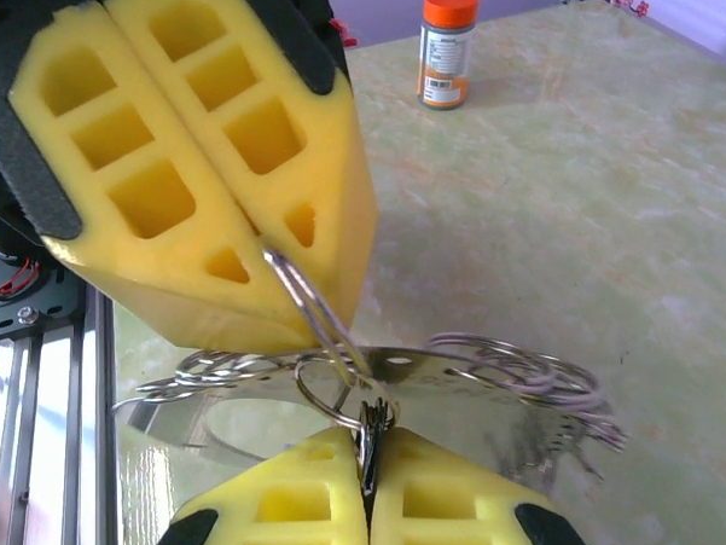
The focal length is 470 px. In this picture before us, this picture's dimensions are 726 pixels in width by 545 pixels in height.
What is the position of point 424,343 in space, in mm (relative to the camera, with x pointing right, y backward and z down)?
(43, -334, 50)

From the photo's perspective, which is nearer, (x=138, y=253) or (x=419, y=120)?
(x=138, y=253)

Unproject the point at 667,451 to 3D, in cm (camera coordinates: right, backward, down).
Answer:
(18.2, -28.1, 10.7)

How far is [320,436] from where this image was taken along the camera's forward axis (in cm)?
8.8

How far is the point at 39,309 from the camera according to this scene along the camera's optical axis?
35.3 cm

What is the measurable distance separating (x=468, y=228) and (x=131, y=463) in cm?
30.3

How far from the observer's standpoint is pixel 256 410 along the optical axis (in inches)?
12.09

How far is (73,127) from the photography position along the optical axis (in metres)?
0.07

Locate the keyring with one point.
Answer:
(513, 369)

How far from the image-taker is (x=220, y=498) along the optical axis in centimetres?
6.7

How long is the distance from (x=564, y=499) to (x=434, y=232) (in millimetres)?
218

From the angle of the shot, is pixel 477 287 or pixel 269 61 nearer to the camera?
pixel 269 61

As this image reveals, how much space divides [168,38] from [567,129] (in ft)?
1.61

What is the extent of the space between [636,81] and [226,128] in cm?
61.4

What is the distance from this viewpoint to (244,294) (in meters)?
0.07

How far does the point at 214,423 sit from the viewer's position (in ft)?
0.99

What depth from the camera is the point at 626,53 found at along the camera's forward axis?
58.5cm

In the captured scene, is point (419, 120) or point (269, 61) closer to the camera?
point (269, 61)
